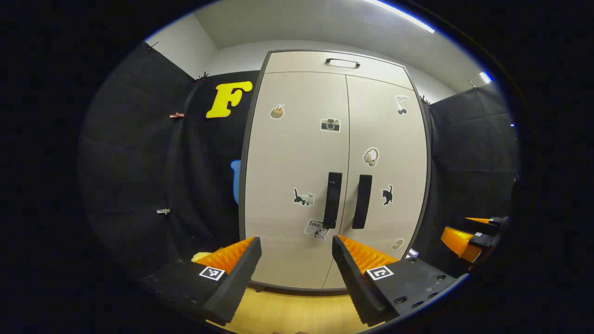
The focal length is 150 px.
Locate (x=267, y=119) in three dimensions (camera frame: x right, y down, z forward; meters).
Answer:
(-0.078, -0.149, 0.369)

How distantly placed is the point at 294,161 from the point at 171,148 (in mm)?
918

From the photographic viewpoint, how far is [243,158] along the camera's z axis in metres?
0.374

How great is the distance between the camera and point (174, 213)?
2.348 feet

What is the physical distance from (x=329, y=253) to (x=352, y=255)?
31.8cm

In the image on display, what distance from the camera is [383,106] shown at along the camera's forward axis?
1.083 feet

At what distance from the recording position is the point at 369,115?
339mm

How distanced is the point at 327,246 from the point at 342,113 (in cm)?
40.6

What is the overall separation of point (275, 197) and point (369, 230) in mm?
270

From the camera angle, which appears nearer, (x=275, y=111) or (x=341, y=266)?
(x=341, y=266)

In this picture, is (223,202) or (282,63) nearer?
(282,63)

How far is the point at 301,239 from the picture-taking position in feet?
1.173

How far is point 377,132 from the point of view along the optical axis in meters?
0.334

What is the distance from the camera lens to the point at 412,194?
29.5 cm

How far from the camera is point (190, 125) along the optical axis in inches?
30.47

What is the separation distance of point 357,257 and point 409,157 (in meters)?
0.338

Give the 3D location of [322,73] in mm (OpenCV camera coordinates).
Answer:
(80, -335, 360)

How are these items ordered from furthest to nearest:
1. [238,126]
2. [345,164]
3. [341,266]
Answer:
[238,126] → [345,164] → [341,266]

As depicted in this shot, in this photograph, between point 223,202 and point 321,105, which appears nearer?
point 321,105

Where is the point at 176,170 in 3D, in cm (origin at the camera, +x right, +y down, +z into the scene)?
(-79.6, 1.2, 75.3)

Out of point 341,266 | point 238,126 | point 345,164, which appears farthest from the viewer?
point 238,126

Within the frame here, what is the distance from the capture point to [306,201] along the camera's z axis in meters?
0.356

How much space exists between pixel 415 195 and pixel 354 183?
0.600ft
